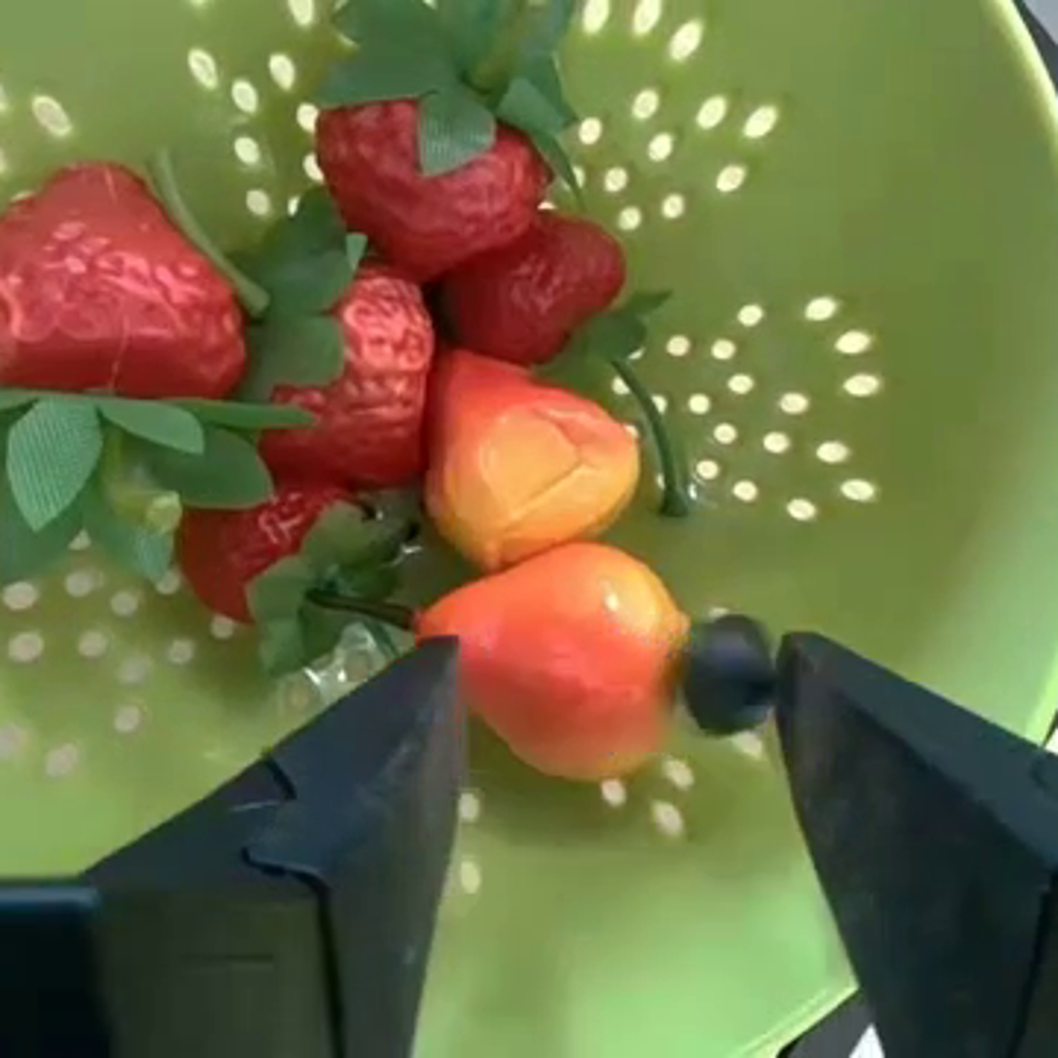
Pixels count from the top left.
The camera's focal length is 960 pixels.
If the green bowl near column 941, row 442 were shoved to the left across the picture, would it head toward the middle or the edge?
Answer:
The middle.
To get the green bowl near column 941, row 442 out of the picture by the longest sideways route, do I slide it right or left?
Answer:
Left.
